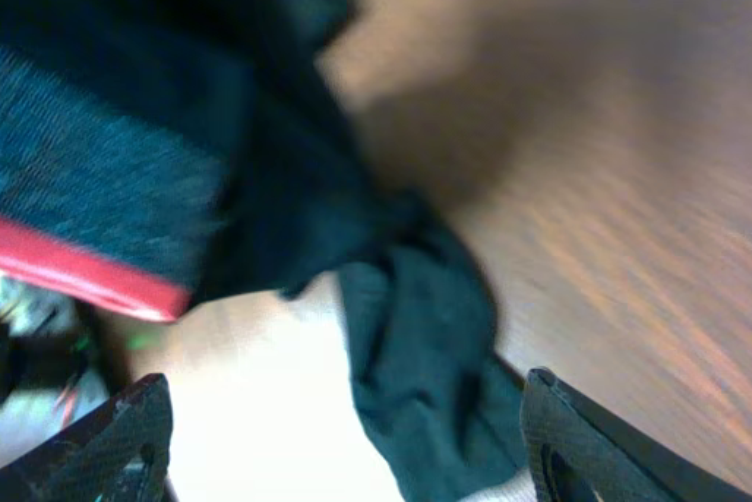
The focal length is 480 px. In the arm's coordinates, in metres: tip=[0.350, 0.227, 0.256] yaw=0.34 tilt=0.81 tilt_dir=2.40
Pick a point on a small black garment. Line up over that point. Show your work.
Small black garment: at (423, 312)
Where the gripper would land: (517, 380)
Offset right in the picture ≈ -0.062 m
Offset up in the picture ≈ 0.049 m
Picture right, in the arm's axes = (cos(yaw), sin(yaw)) = (cos(0.34), sin(0.34)) = (0.943, 0.333)
Picture up, in the arm's axes = (-sin(yaw), cos(yaw)) = (-0.333, 0.943)
Move = offset right · picture right + offset up · picture up = -0.062 · (0.943, 0.333) + 0.049 · (-0.333, 0.943) = (-0.075, 0.026) m
Target = tip + move = (0.350, 0.227) + (-0.075, 0.026) = (0.275, 0.253) m
Length of the move = √((-0.075)² + 0.026²) = 0.079 m
Lined up before the move (within 0.02 m)? 0.079 ≥ 0.02, so no
